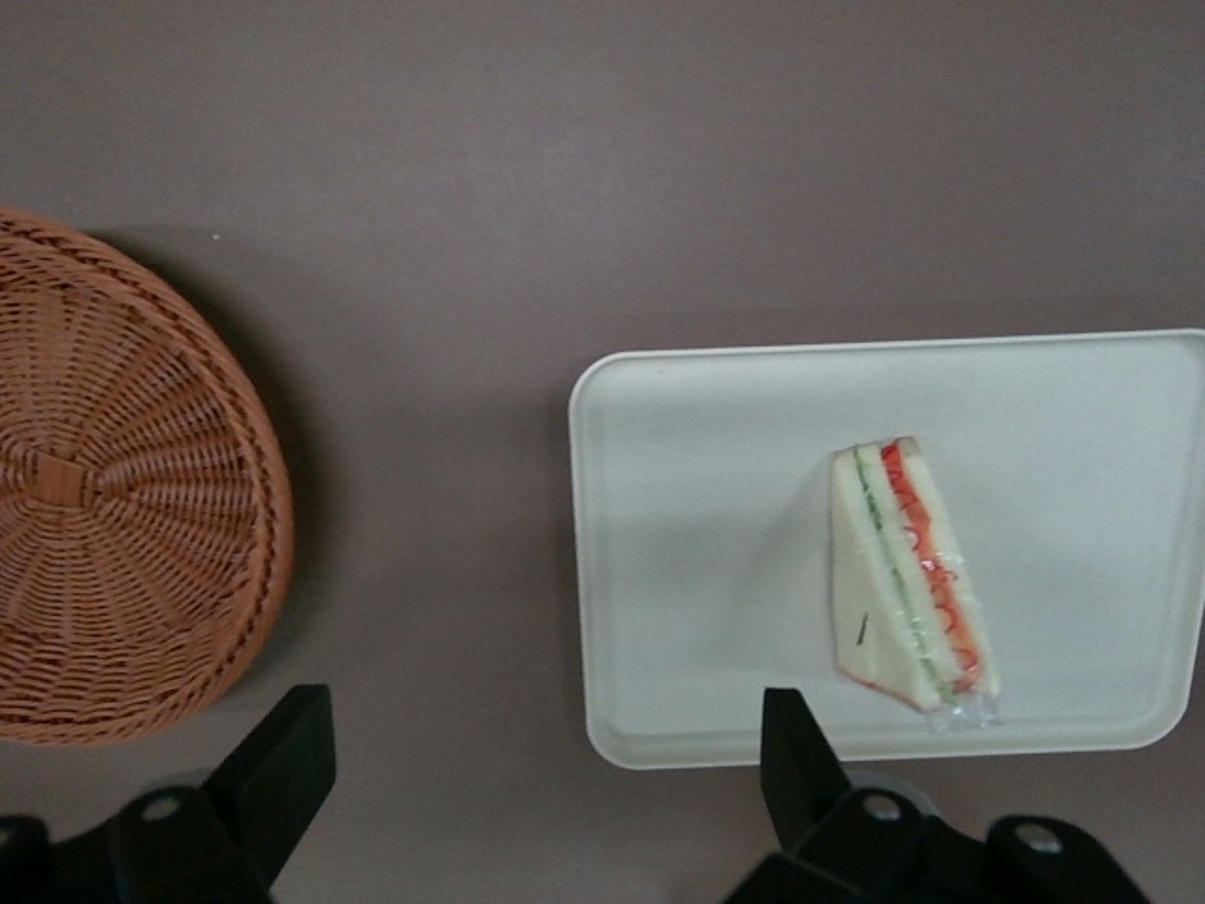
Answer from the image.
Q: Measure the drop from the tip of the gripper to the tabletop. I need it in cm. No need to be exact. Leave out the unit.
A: 27
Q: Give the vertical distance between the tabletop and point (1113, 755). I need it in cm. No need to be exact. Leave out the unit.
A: 0
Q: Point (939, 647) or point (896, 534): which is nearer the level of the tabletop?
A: point (896, 534)
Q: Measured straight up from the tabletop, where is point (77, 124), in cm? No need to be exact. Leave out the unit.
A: 0
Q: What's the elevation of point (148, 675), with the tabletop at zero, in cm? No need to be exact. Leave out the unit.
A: 3
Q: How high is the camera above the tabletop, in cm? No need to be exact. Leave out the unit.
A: 41
